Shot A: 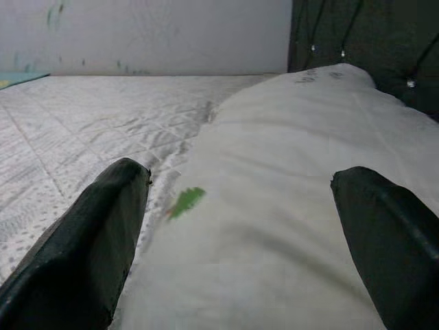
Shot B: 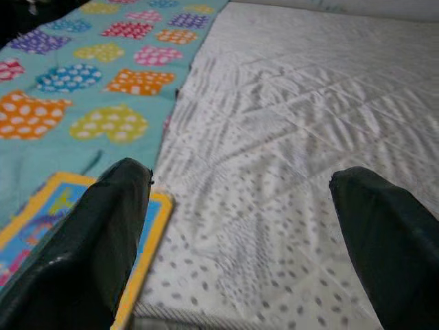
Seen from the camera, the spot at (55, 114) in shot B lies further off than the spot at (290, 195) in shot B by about 11.4 cm.
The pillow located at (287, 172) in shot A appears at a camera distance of 21.1 cm.
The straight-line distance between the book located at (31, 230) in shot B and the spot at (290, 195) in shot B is 31.0 cm.
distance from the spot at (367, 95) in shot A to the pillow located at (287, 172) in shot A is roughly 18.3 cm
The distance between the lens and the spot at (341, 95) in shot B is 61.4 cm.
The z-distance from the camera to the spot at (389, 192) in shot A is 7.6 cm.
